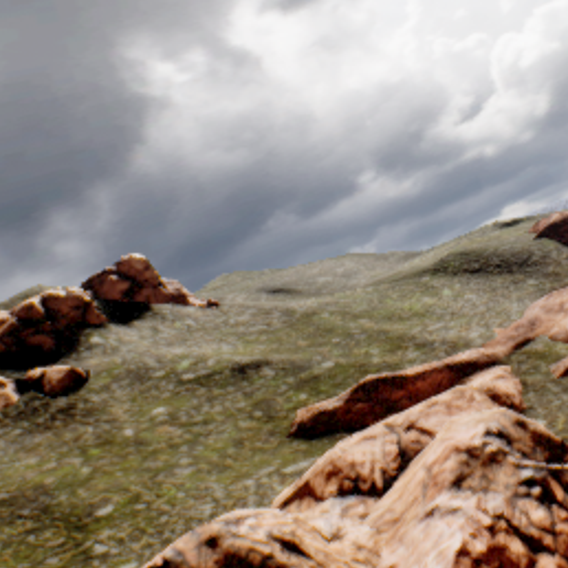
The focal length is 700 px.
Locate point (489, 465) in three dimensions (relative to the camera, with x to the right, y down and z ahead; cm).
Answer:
(1059, 896, 3672)

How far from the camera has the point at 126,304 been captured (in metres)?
87.4

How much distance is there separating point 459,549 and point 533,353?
31.7 m

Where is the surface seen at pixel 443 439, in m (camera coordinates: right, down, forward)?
(9.21, 8.46, 40.98)

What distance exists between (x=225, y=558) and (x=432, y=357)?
35.1 meters

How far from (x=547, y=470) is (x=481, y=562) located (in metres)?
6.62

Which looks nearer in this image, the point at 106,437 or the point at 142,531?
the point at 142,531

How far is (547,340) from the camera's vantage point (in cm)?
6188

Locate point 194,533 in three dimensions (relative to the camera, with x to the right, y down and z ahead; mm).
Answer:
(-3297, 10330, 34838)

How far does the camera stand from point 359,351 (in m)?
69.7

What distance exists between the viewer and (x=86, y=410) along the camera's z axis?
6766 centimetres

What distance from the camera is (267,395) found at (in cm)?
6475

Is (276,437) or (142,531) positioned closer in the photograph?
(142,531)

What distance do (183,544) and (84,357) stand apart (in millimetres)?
45661

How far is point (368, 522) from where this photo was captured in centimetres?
4083

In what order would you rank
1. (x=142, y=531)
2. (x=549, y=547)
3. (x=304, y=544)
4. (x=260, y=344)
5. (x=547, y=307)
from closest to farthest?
(x=549, y=547) < (x=304, y=544) < (x=142, y=531) < (x=547, y=307) < (x=260, y=344)

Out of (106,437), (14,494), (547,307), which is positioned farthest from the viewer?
(547,307)

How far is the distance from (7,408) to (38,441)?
7.58m

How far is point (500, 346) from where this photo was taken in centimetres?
6214

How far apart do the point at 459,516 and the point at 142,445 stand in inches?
1255

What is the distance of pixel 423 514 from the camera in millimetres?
37093

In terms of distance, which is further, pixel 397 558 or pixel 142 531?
pixel 142 531

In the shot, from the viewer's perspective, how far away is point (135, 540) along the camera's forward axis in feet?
155
